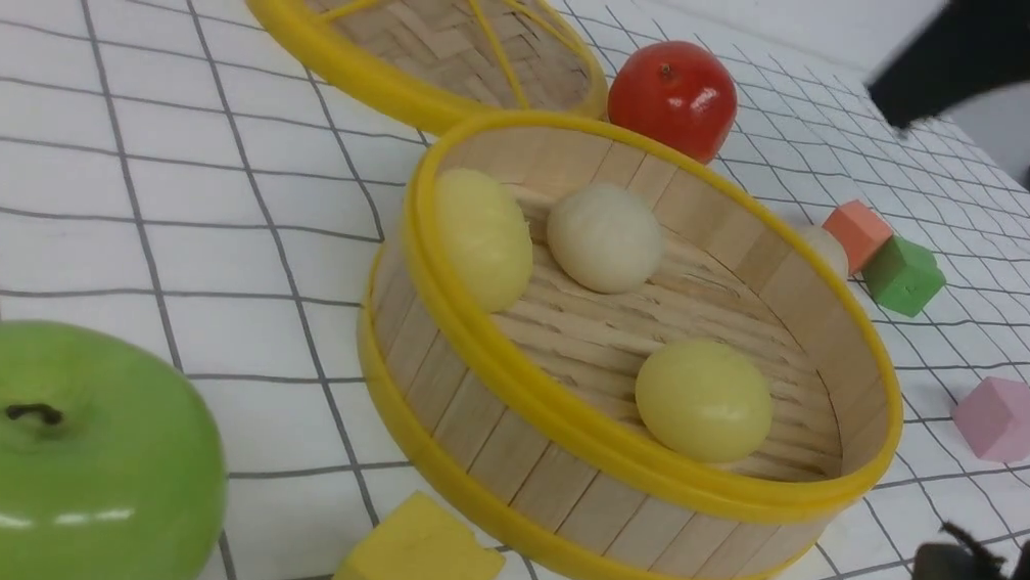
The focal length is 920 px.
the basket at <501, 387> real width: 0.186 m
camera-to-basket at <501, 387> distance: 0.287 m
line length the green apple at <101, 466> to the basket at <501, 387>: 0.118 m
